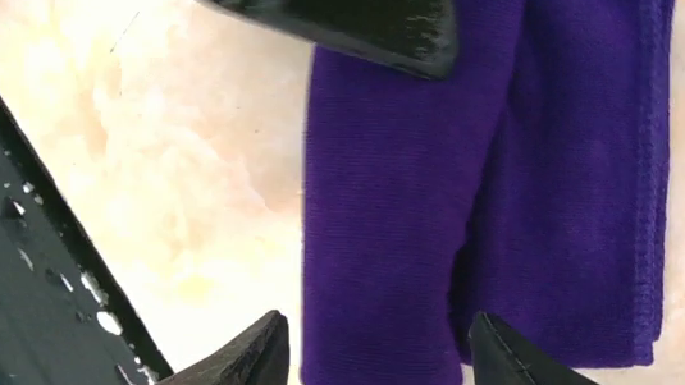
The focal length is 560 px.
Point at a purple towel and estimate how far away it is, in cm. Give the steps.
Pixel: (487, 174)
Endpoints: (306, 169), (666, 179)
Span in pixels = √((666 - 306)² + (179 - 169)²) = 360 px
True span ≈ 12.0 cm
Depth = focal length · true span / span in pixels = 560 · 12.0 / 360 = 18.7 cm
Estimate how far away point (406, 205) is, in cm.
16.5
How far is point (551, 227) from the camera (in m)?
0.188
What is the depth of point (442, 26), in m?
0.154
